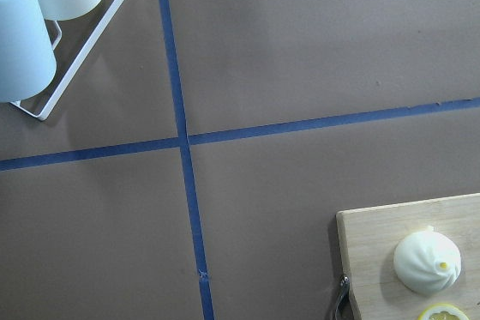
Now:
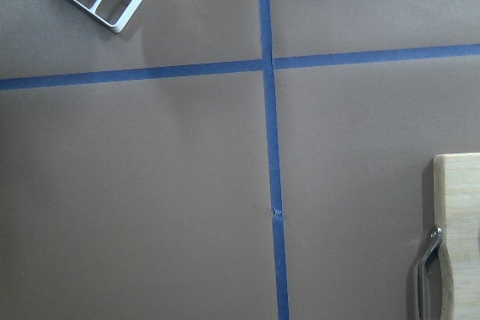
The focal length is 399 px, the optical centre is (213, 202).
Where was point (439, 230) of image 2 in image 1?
[346, 278]
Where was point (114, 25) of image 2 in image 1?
[38, 115]
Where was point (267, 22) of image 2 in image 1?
[180, 104]
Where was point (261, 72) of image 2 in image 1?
[178, 148]
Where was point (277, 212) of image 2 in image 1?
[202, 274]
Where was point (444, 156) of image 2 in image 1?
[343, 213]
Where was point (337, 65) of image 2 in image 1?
[245, 138]
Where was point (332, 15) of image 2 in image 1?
[236, 95]
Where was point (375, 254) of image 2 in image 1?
[294, 304]
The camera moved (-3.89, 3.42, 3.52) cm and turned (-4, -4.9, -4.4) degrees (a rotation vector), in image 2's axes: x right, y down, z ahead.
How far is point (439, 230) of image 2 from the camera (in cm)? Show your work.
In image 1: (346, 278)
Lens distortion: small
Without the rotation = (346, 278) rotated by (4, 4.9, 4.4) degrees = (378, 263)
Shift in x = 378 − 439 = -61 px
Pixels from centre = 378 − 213 = 165 px
Depth = (focal length × move right − pixels from centre × move ahead) / shift = (399 × (-3.89) − 165 × 3.52) / (-61) = (-1552.11 − 580.8) / (-61) = -2132.91 / (-61) = 35.0 cm
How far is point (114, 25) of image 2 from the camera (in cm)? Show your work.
In image 1: (38, 115)
Lens distortion: small
Without the rotation = (38, 115) rotated by (4, 4.9, 4.4) degrees = (83, 77)
Shift in y = 77 − 25 = 52 px
Pixels from centre = 77 − 202 = -125 px
Depth = (focal length × move down − pixels from centre × move ahead) / shift = (399 × 3.42 − (-125) × 3.52) / 52 = (1364.58 − (-440)) / 52 = 1804.58 / 52 = 34.7 cm
